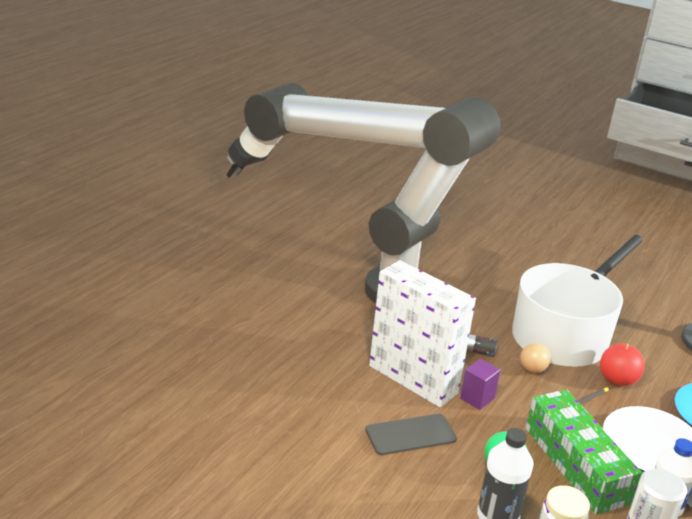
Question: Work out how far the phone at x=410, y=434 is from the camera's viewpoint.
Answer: roughly 5.1 ft

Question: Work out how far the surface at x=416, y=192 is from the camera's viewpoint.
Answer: roughly 5.7 ft

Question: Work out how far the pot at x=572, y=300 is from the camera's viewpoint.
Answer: roughly 6.2 ft

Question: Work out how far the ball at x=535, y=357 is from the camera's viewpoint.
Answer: roughly 5.6 ft

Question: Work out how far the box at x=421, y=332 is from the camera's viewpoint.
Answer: roughly 5.2 ft

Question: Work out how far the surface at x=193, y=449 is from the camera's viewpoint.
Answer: roughly 4.9 ft

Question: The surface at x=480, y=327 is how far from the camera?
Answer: roughly 6.1 ft

